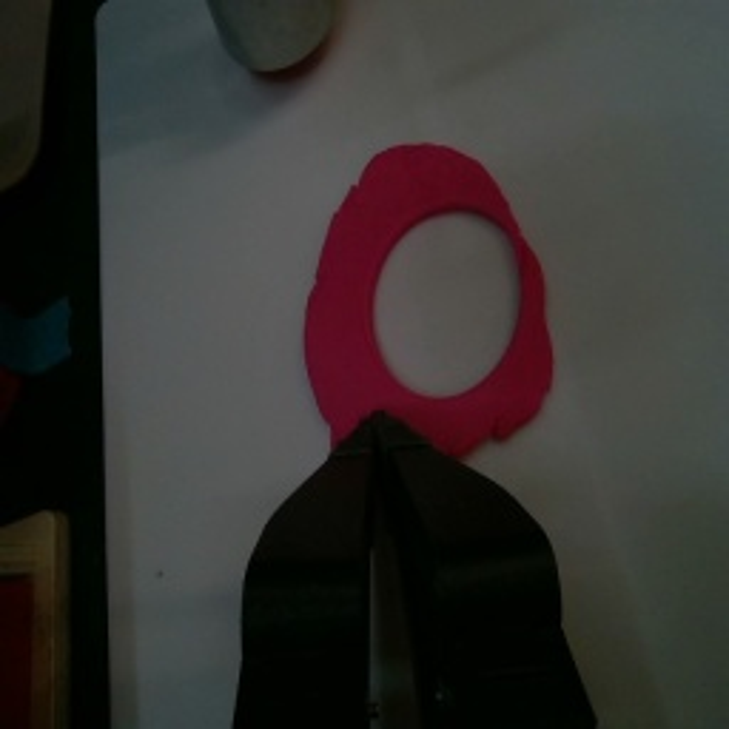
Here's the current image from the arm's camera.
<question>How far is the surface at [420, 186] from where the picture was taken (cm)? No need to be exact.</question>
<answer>16 centimeters</answer>
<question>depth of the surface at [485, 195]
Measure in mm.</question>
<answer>157 millimeters</answer>
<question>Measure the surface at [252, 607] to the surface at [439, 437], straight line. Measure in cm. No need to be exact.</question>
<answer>8 centimeters</answer>
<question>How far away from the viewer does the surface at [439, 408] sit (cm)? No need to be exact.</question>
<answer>14 centimeters</answer>
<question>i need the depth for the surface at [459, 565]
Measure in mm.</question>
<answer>72 millimeters</answer>
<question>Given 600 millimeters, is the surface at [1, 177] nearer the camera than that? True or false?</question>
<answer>true</answer>
